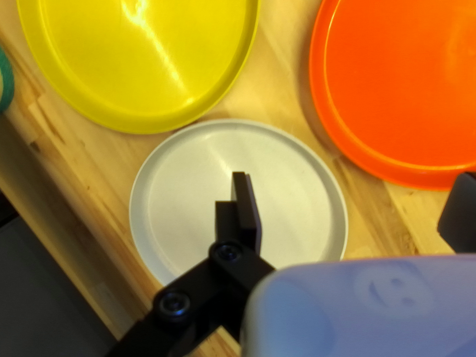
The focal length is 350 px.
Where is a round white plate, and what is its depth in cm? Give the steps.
Pixel: (184, 192)
Endpoints: (129, 211), (337, 181)
Span in the image = sqrt((337 - 129)^2 + (211 - 181)^2) = 210 px
Actual span: about 23.8 cm
Distance = focal length * actual span / span in the image = 350 * 23.8 / 210 = 39.7 cm
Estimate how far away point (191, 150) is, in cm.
40.3
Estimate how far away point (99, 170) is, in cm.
44.4
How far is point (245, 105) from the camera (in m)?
0.373
